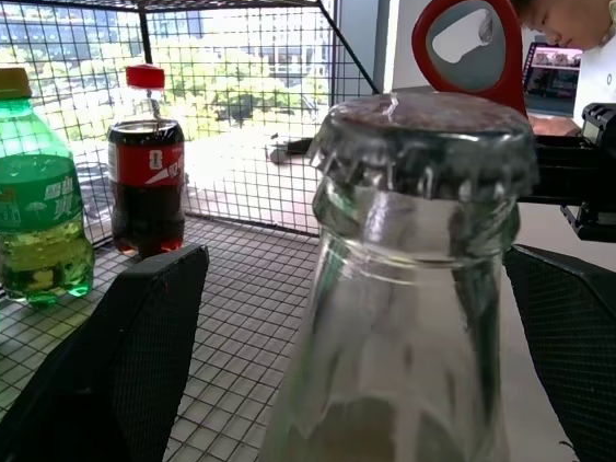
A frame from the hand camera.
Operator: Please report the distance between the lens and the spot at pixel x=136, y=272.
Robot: 7.5 cm
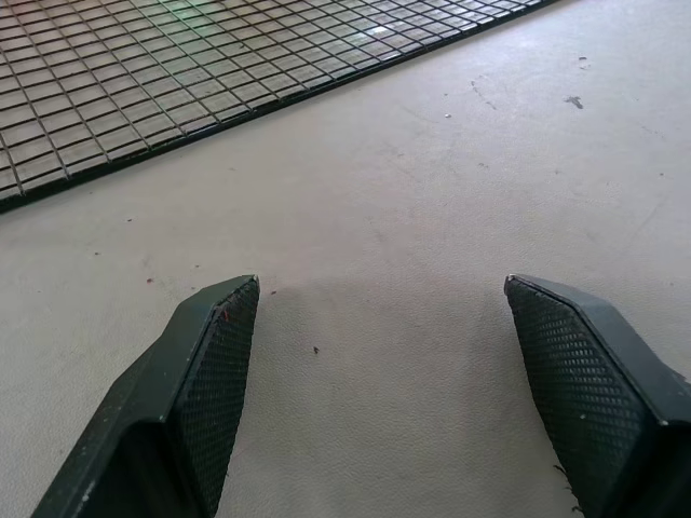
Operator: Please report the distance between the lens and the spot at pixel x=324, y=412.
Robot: 9.2 cm
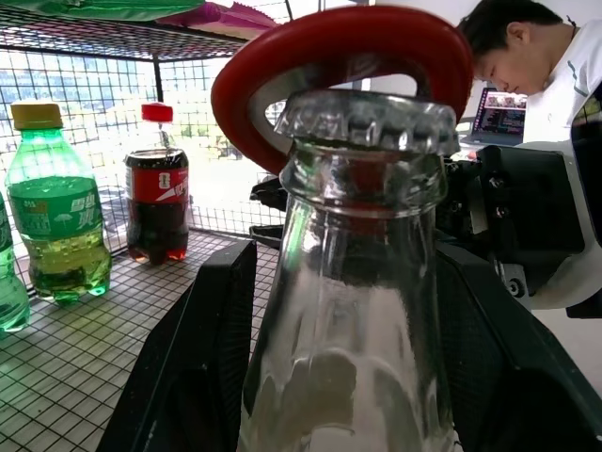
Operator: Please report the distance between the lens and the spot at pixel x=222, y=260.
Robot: 8.4 cm
